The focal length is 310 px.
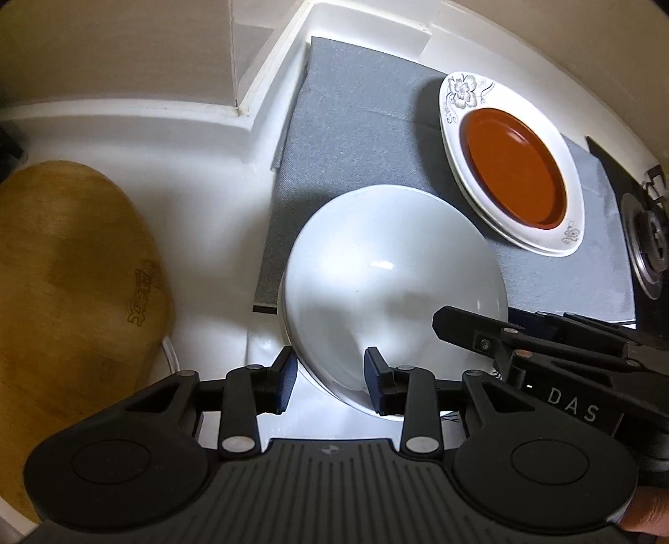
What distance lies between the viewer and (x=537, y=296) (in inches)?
10.34

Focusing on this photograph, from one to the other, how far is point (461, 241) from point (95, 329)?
244 mm

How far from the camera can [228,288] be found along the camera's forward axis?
0.223m

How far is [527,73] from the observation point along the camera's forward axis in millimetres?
374

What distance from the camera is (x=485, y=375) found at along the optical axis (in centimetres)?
9.2

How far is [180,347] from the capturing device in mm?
209

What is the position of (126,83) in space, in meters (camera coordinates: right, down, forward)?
(-0.142, -0.137, 0.146)

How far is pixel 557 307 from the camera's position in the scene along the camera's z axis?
10.57 inches

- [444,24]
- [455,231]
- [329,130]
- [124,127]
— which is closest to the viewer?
[455,231]

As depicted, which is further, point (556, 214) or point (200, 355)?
point (556, 214)

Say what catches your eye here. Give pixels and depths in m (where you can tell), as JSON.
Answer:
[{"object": "brown plate", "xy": [512, 168], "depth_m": 0.279}, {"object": "stove burner", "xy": [646, 247]}, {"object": "wooden cutting board", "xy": [71, 285], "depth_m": 0.173}, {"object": "grey mat", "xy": [360, 134], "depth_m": 0.252}]

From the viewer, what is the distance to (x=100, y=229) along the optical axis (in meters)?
0.188

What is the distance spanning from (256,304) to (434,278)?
0.416 feet

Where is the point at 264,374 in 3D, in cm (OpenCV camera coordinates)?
(-2.4, 3.3, 10.5)

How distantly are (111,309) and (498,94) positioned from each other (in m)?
0.440

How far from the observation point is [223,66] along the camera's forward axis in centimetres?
14.5

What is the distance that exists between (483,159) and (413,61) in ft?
0.548

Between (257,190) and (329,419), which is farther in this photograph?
(257,190)
